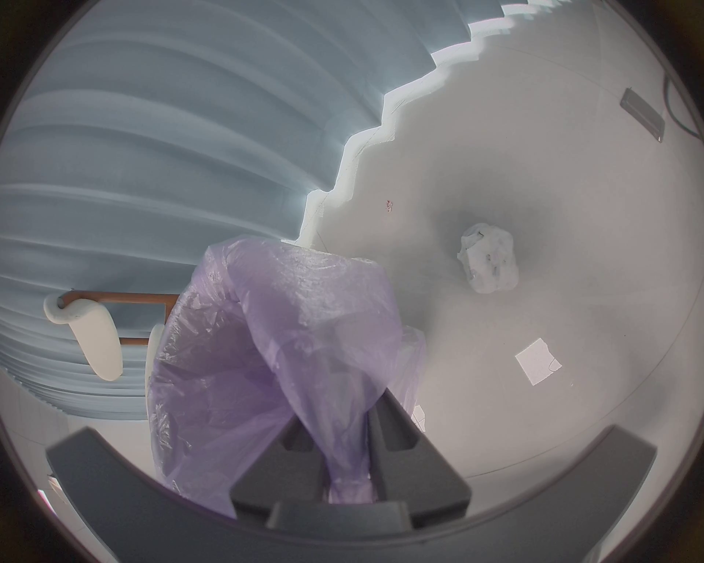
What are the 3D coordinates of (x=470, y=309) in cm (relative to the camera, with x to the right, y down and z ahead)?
(19.9, 4.6, 28.3)

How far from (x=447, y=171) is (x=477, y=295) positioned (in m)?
0.25

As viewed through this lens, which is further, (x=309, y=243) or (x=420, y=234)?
(x=309, y=243)

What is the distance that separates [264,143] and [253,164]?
0.308 ft

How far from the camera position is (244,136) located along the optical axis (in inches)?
12.26

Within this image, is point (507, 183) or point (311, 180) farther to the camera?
point (311, 180)

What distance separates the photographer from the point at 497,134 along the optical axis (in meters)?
0.25

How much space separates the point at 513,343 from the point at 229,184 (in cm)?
69.5

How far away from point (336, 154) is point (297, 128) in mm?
139

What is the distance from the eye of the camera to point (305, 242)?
645mm

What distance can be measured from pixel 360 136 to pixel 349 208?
24.2 cm

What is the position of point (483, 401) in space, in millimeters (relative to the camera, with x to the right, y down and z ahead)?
(220, 200, 243)

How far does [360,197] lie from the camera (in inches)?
19.16

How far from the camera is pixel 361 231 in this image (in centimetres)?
46.9

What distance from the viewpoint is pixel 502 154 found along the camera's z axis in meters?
0.25

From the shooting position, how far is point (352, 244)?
1.604 ft

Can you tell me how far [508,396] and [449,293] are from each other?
0.667ft

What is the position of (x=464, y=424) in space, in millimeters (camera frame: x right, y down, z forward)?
(201, 252, 254)

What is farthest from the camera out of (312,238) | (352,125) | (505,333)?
(312,238)

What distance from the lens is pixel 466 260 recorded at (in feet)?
0.70

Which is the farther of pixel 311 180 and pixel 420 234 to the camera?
pixel 311 180

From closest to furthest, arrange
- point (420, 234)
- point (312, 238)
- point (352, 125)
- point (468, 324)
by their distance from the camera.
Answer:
point (468, 324) → point (420, 234) → point (352, 125) → point (312, 238)

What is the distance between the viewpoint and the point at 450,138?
318mm
